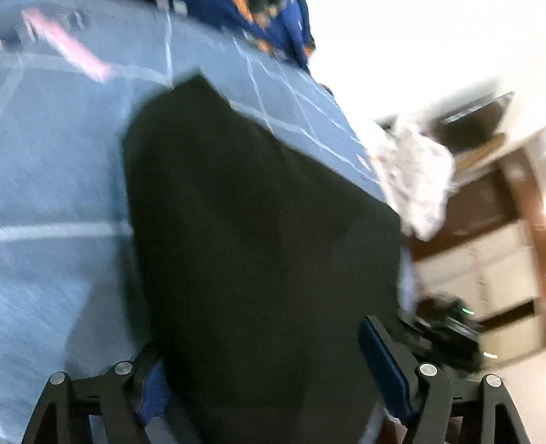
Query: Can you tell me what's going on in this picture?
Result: A gripper is reaching over a dark piece of cloth that lies on a blue surface with pale lines, with a blurry, cluttered room off to the right.
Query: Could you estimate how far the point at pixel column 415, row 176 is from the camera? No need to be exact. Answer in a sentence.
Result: I'd say 0.96 m.
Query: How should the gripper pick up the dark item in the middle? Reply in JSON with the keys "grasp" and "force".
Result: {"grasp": "pinch a fold or raised edge and lift slowly", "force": "gentle"}
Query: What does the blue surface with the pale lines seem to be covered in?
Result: It seems to be covered in woven fabric.
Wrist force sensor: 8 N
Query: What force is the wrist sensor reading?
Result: 8 N
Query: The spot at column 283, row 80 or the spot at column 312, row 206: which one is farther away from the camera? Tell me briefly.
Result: Looks like the spot at column 283, row 80.
